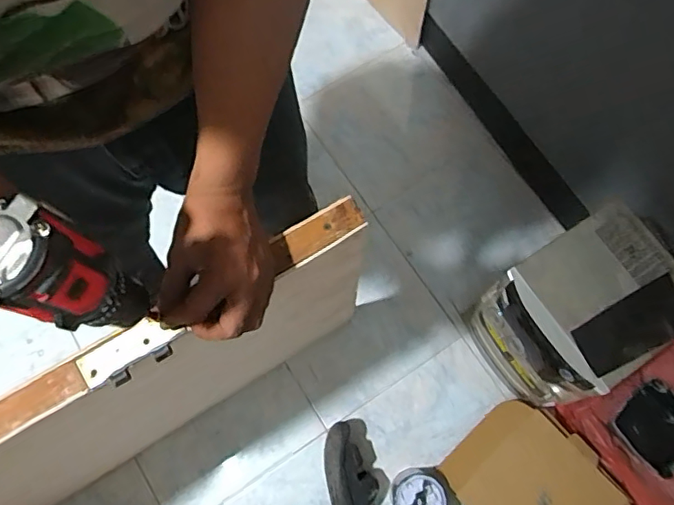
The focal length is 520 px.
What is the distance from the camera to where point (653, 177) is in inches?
40.16

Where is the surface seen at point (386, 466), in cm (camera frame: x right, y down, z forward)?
(11.6, 49.6, 120.0)

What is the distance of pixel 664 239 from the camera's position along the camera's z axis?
99.9 centimetres

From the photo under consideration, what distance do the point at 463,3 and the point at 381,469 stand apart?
1.14 metres

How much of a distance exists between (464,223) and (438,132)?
29.4 cm

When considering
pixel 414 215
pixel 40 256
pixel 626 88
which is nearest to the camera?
pixel 40 256

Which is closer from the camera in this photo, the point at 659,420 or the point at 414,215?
the point at 659,420

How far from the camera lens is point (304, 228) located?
0.52 meters

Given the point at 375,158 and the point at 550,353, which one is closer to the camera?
the point at 550,353

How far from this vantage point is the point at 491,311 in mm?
1070

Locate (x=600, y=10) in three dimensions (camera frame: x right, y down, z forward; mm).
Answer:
(490, -449, 937)

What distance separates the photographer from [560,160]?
1219 mm

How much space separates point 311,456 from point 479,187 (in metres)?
0.82

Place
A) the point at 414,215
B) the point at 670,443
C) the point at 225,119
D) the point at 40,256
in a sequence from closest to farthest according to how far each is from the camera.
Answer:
1. the point at 40,256
2. the point at 225,119
3. the point at 670,443
4. the point at 414,215

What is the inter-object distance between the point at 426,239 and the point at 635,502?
758 mm

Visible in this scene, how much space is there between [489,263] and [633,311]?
405 millimetres

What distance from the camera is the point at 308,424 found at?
1234 mm

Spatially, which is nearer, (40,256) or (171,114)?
(40,256)

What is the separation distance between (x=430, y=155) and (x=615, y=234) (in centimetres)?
56.6

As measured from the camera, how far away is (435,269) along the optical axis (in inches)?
52.96

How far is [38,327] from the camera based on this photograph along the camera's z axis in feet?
4.54

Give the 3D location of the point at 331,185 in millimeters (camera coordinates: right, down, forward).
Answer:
(-14, -185, 1437)

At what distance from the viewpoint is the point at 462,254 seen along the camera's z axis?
1.34 m
